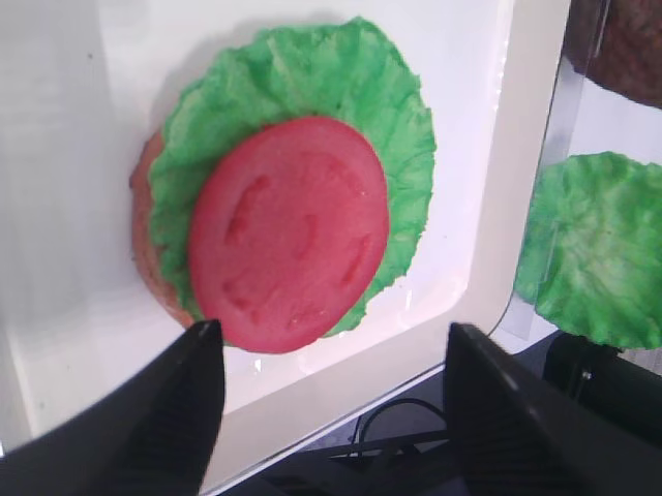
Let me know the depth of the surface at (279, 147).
15.2 centimeters
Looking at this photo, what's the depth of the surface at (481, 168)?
27.8 centimeters
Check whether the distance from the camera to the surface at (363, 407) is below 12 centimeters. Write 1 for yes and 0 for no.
0
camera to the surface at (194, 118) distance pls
14.3 centimeters
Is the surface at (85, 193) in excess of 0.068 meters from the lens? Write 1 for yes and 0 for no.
1
